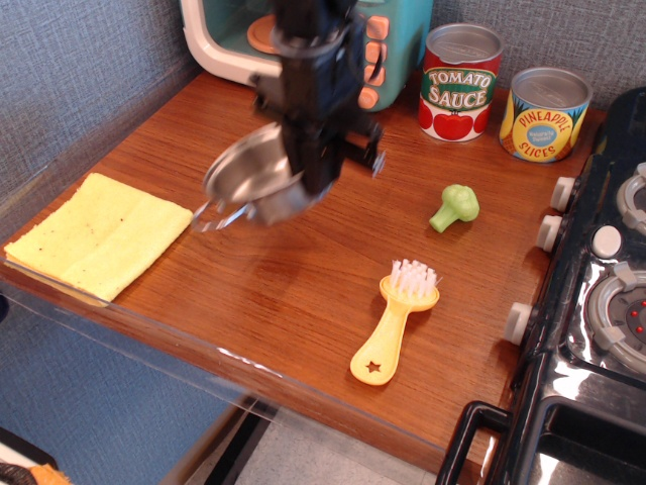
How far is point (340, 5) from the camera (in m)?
0.312
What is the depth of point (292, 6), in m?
0.314
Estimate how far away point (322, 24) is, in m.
0.318
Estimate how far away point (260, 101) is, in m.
0.401
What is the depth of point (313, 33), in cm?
32.0
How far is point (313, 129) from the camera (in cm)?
37.8
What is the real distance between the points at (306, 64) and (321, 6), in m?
0.033
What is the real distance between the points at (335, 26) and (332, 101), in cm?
4.3
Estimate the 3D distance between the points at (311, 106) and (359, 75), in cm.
3.9
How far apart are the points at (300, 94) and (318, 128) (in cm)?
3.1
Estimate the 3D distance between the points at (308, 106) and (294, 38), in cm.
4.2
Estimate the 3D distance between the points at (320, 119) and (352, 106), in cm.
2.1
